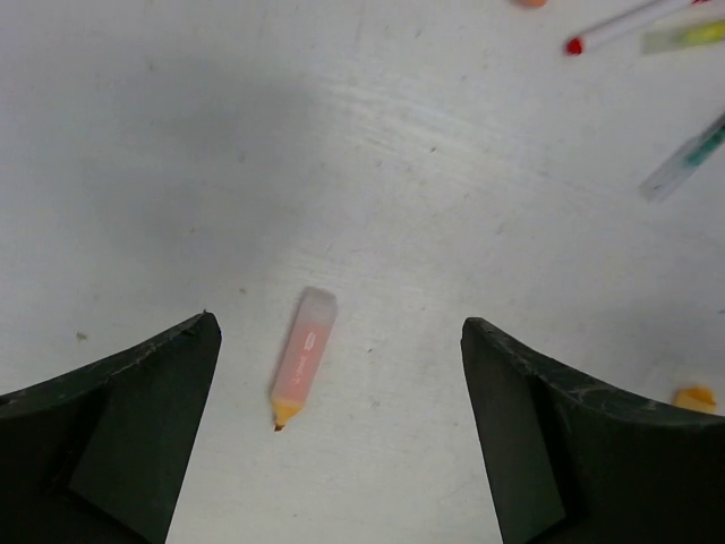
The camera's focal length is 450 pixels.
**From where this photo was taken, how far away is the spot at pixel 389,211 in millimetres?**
276 mm

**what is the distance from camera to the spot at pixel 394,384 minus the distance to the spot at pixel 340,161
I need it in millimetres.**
56 mm

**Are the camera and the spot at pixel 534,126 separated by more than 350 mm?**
nope

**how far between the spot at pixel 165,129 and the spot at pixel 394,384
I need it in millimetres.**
220 mm

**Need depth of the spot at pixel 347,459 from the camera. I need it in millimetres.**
337 mm

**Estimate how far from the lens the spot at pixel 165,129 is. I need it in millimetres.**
246 mm

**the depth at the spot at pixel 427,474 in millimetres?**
350 mm

